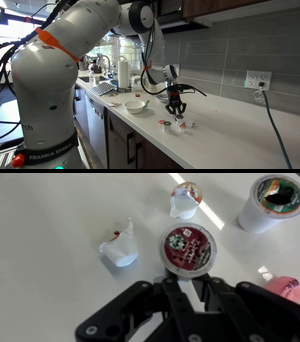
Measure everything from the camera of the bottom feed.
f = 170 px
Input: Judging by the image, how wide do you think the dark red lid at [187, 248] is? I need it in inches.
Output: 1.9 inches
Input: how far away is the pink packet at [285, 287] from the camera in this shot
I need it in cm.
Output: 16.8 centimeters
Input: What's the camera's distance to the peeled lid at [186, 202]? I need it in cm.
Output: 18.0 centimeters
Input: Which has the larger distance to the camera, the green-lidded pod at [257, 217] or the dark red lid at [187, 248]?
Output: The green-lidded pod
